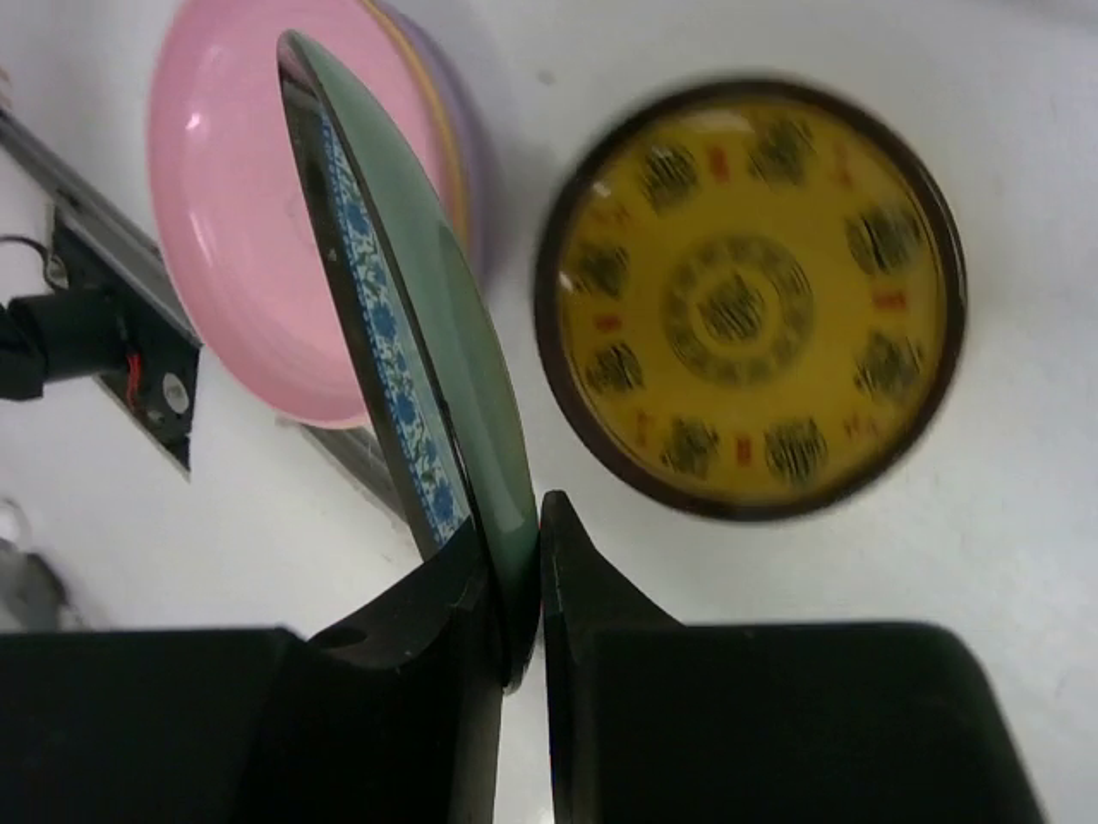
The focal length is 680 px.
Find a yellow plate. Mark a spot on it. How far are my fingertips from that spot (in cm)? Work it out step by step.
Where the fingertips would meet: pixel (528, 504), depth ≈ 14.9 cm
Yellow plate: pixel (748, 301), depth ≈ 22.3 cm
Ahead = object depth − fingertip depth = 22.3 − 14.9 = 7.4 cm
Right of the fingertips ≈ 7.0 cm
Down from the fingertips ≈ -5.7 cm
Distance = √(ahead² + right² + down²) = √(7.4² + 7.0² + (-5.7)²) = 11.7 cm
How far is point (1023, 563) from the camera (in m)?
0.21
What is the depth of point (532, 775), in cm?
6.1
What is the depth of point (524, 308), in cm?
28.9
